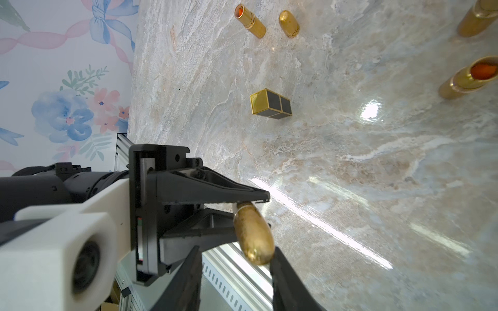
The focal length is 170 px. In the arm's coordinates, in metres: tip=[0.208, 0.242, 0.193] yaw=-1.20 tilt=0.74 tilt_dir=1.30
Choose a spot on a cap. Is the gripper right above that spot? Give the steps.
Cap: pixel (253, 234)
Spot straight below the gripper: (317, 190)
Error right in the picture ≈ 0.008 m (as if seen from straight overhead; perspective puts the point's pixel left of the landing spot)
Error up in the picture ≈ 0.013 m (as if seen from straight overhead; perspective puts the point's pixel below the landing spot)
Picture right, in the arm's axes = (cos(yaw), sin(yaw)) = (cos(-1.20), sin(-1.20)) = (0.362, -0.932)
Picture up, in the arm's axes = (-sin(yaw), cos(yaw)) = (0.932, 0.362)
Move = error right · picture right + error up · picture up = 0.008 · (0.362, -0.932) + 0.013 · (0.932, 0.362) = (0.015, -0.003) m
Goal = tip + move = (0.208, 0.242) + (0.015, -0.003) = (0.223, 0.239) m
Distance to move = √(0.015² + (-0.003)²) = 0.015 m
Lined up (within 0.02 m)? 0.015 < 0.02, so yes
